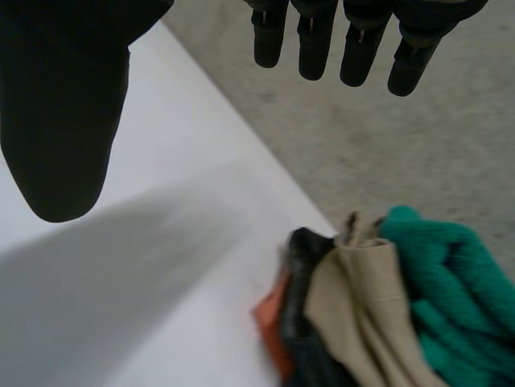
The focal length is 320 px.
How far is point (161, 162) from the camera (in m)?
0.336
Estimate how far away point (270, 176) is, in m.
0.585
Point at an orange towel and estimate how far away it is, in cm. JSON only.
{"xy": [267, 312], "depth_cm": 28.1}
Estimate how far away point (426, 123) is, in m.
0.591
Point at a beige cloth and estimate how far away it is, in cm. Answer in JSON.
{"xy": [356, 302], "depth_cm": 24.2}
